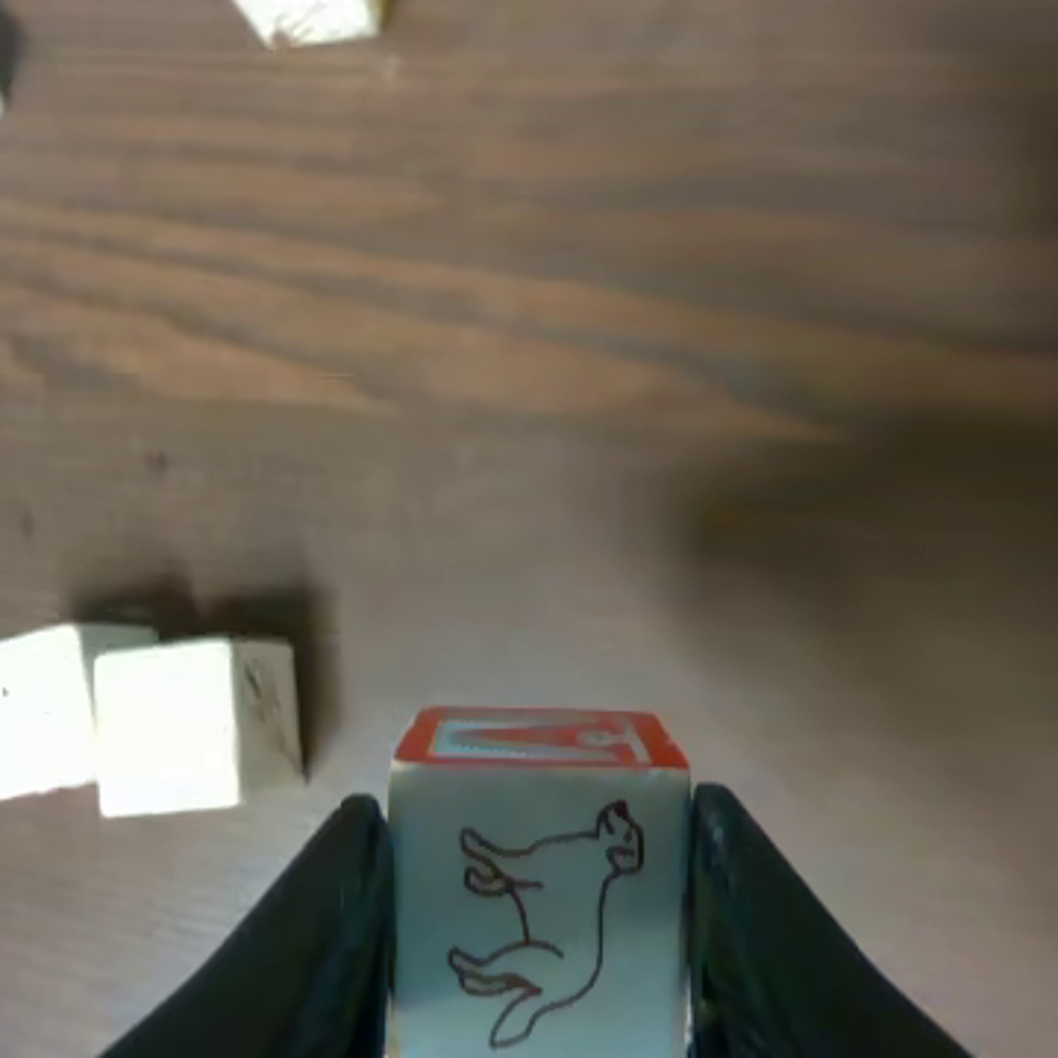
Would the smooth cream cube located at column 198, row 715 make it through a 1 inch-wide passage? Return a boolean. False
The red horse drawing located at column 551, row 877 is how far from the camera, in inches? 3.4 inches.
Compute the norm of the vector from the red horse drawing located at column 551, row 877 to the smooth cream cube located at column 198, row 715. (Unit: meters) 0.119 meters.
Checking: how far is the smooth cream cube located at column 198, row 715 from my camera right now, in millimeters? 185 millimeters.
